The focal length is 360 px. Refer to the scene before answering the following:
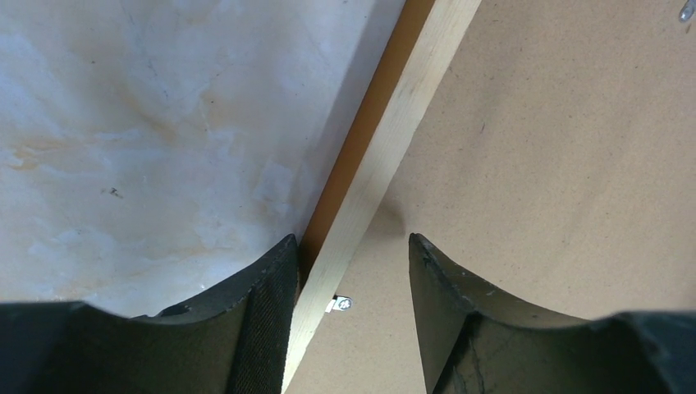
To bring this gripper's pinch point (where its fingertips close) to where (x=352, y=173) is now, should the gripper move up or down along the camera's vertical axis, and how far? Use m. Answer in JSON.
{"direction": "up", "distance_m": 0.028}

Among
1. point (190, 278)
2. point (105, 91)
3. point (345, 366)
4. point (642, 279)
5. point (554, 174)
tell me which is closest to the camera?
point (105, 91)

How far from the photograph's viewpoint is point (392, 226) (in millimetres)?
162

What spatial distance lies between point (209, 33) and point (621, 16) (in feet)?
0.536

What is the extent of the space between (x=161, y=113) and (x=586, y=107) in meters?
0.178

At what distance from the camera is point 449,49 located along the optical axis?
0.120 metres

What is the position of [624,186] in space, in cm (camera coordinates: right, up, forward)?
(15.2, 0.6, 19.7)

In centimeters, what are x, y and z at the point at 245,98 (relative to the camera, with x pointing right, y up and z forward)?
(-3.7, 3.3, 12.1)

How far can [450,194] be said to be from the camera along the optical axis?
0.163m

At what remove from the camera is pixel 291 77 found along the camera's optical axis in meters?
0.122

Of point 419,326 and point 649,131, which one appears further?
point 649,131

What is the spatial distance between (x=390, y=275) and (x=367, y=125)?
8.1 centimetres

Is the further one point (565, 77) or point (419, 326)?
point (565, 77)

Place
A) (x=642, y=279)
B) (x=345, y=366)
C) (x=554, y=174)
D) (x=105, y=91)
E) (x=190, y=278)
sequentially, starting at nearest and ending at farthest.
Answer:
(x=105, y=91) < (x=190, y=278) < (x=554, y=174) < (x=345, y=366) < (x=642, y=279)

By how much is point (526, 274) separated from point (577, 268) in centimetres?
4.1

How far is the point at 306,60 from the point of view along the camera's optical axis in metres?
0.121

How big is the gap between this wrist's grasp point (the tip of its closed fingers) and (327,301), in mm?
28

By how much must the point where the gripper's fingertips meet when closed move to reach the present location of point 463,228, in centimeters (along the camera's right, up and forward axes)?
(5.4, 0.4, 2.6)

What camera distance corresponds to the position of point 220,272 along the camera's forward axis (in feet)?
0.489

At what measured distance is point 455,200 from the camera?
16.6 centimetres

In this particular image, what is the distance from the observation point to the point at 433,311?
0.104 meters

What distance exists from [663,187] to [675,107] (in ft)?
0.171

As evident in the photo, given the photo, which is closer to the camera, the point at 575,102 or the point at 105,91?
the point at 105,91

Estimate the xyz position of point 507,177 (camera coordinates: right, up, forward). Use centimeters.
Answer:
(7.3, 0.9, 16.8)

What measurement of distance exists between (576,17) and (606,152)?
7.5 cm

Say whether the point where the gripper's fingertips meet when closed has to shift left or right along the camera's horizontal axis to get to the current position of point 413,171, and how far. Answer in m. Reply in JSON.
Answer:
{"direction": "right", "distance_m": 0.025}

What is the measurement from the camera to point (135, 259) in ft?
0.441
